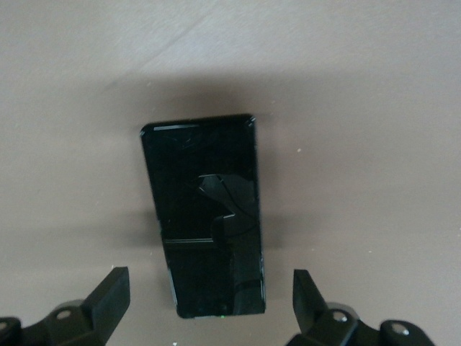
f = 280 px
Still short of the black phone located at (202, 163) after the jaws advance 5 centimeters straight ahead? -> no
what correction lines the end effector up with the black phone? horizontal and vertical
(Unit: centimetres) -> 0.8 centimeters left and 6.4 centimeters up
